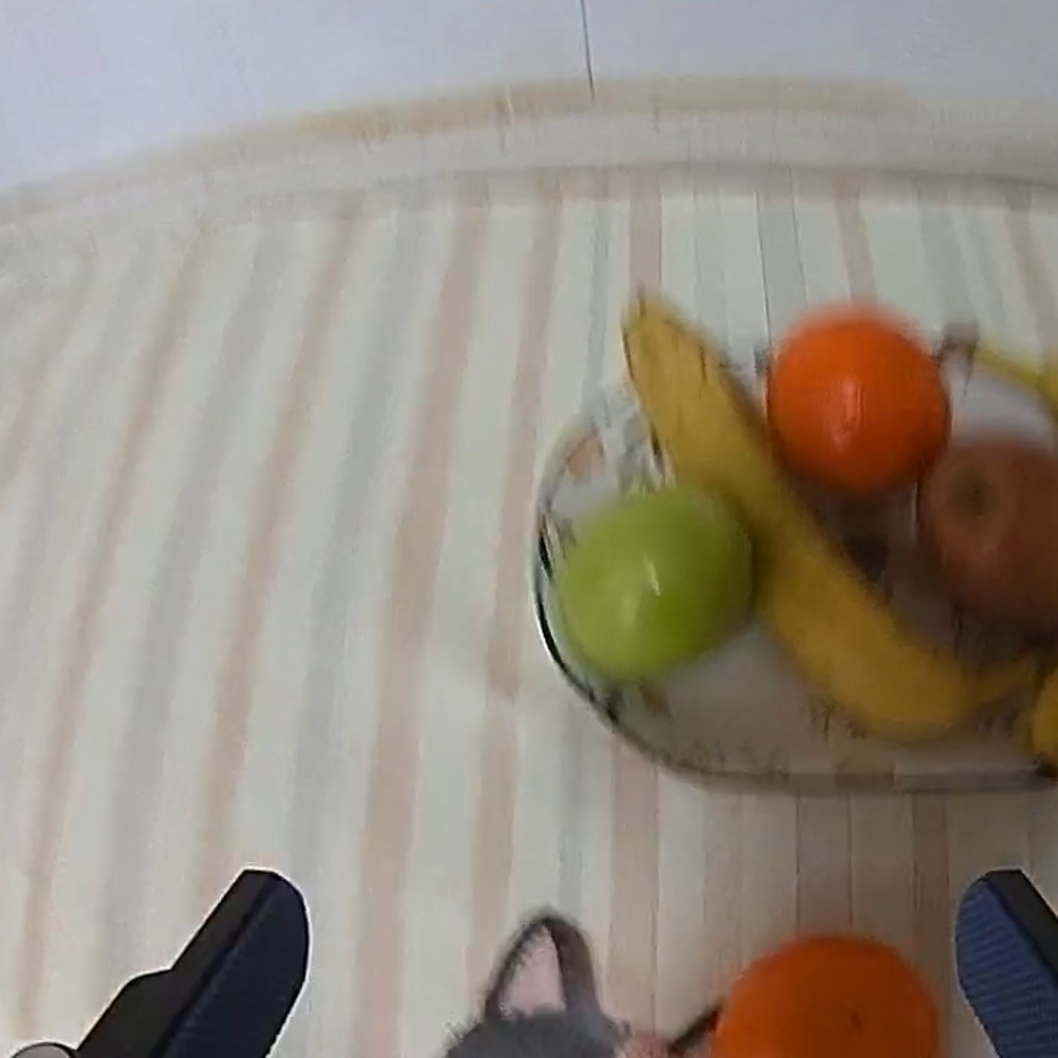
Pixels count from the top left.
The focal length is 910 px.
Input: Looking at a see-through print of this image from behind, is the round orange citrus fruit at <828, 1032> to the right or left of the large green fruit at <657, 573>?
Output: left
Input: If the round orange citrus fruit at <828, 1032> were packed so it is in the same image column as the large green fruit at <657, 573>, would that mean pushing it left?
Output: yes
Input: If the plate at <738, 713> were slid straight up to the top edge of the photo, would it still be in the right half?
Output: yes
